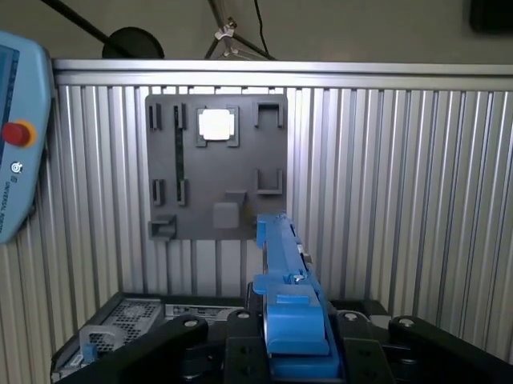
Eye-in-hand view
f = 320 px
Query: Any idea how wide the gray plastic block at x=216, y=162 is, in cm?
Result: About 20.4 centimetres.
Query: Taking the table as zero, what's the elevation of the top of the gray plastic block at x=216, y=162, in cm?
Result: It reaches 14.0 centimetres.
